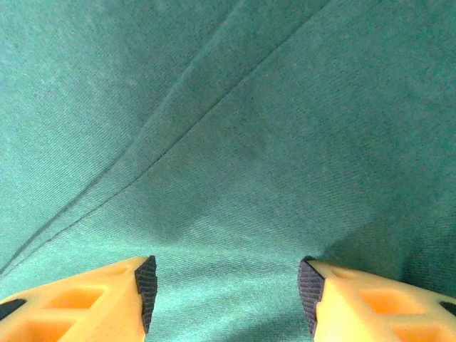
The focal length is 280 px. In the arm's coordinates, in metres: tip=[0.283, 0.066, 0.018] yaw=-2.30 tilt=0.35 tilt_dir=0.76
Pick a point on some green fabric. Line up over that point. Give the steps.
Green fabric: pixel (235, 142)
Going straight down, the gripper lands at: (235, 260)
Gap right in the picture ≈ -0.002 m
Gap up in the picture ≈ 0.043 m
Picture right, in the arm's axes = (cos(yaw), sin(yaw)) = (cos(-2.30), sin(-2.30)) = (-0.666, -0.746)
Picture up, in the arm's axes = (-sin(yaw), cos(yaw)) = (0.746, -0.666)
Move = gap right * picture right + gap up * picture up = -0.002 * (-0.666, -0.746) + 0.043 * (0.746, -0.666) = (0.033, -0.027) m
Target = tip + move = (0.283, 0.066) + (0.033, -0.027) = (0.316, 0.039) m
Length of the move = sqrt(0.033^2 + (-0.027)^2) = 0.043 m
Lined up to begin with (within 0.02 m)? 0.043 >= 0.02, so no
